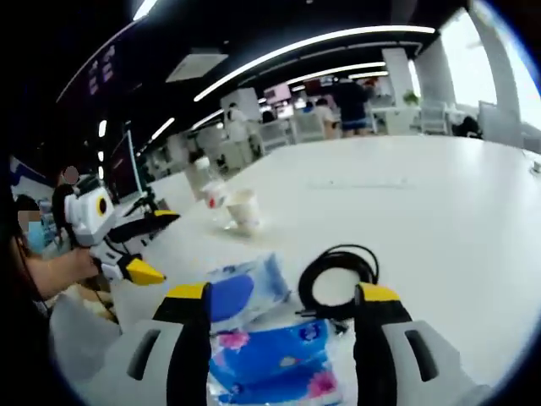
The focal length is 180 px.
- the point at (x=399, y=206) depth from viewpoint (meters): 0.298
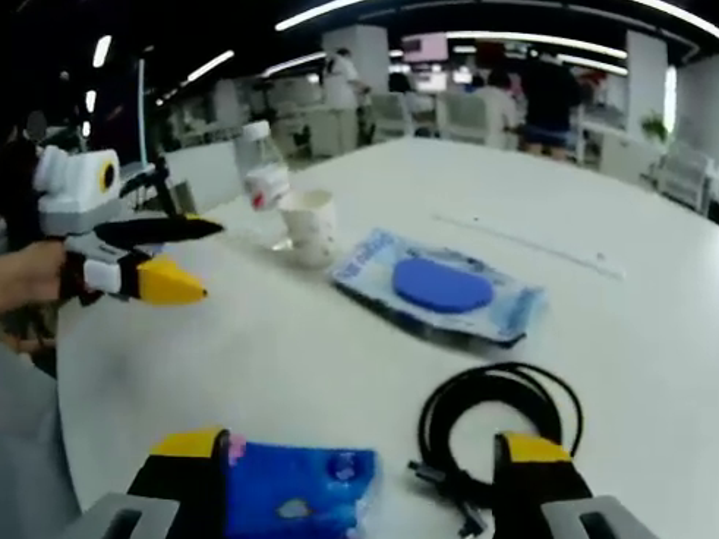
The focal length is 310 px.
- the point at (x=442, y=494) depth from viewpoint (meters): 0.142
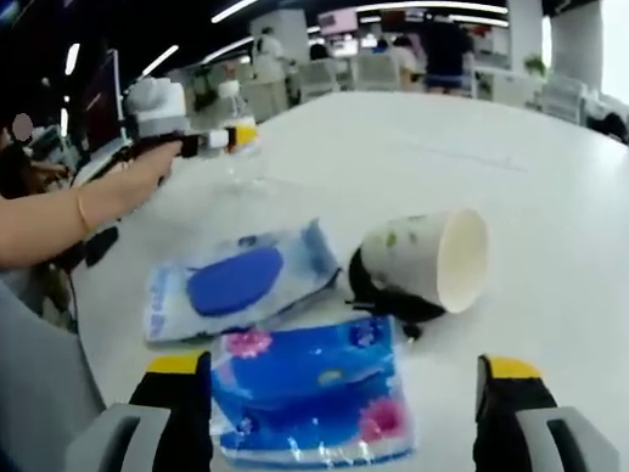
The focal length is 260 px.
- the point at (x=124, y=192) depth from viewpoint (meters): 0.218
